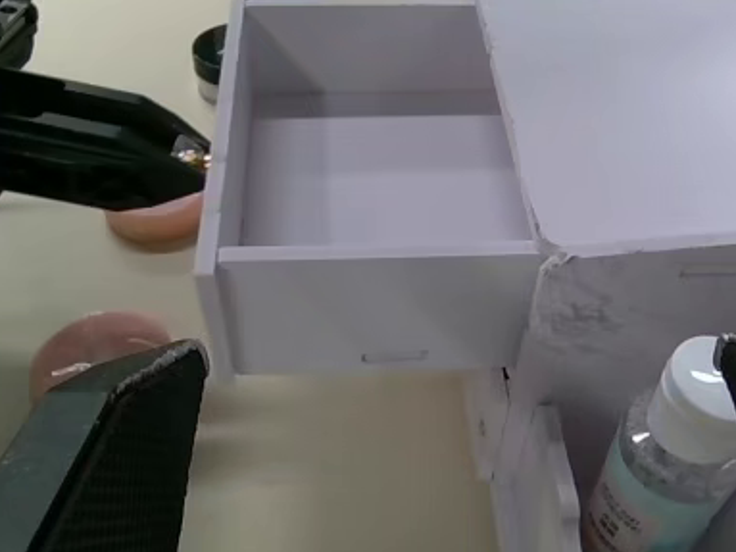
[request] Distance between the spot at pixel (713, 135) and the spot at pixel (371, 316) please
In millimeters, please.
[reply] 113 millimeters.
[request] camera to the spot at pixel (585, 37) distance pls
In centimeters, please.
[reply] 25.4 centimeters.
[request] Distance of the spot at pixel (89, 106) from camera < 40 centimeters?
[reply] Yes.
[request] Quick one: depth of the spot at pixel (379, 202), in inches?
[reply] 10.0 inches.
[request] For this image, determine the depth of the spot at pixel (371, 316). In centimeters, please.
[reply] 20.3 centimeters.
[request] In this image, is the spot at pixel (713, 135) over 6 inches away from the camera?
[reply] Yes.
